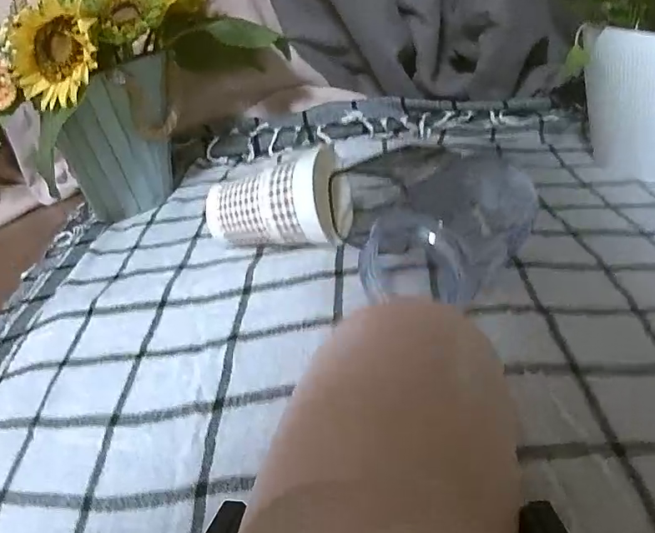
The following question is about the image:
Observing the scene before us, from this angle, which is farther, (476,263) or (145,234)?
(145,234)

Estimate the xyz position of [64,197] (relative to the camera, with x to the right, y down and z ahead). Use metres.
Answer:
(-0.391, -0.119, 0.694)

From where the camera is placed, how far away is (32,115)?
2.073 feet

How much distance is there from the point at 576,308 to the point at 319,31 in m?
0.526

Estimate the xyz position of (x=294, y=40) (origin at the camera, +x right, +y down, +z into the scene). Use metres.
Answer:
(-0.052, -0.314, 0.660)

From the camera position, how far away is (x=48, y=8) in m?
0.366

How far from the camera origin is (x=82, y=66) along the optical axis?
0.374 m

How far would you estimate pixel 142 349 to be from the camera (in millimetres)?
298

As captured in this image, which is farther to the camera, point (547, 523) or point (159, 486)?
point (159, 486)

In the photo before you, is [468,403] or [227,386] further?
[227,386]

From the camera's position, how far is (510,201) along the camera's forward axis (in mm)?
277

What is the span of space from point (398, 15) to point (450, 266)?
441 mm

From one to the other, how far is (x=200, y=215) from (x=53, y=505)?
32.3cm

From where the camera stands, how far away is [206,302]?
0.332 m

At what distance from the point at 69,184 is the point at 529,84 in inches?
25.33

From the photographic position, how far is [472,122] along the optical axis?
605 mm

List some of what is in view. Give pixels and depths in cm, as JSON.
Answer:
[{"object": "pink cup", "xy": [391, 472], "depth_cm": 9.4}]

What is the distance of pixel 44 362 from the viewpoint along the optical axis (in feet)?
1.009
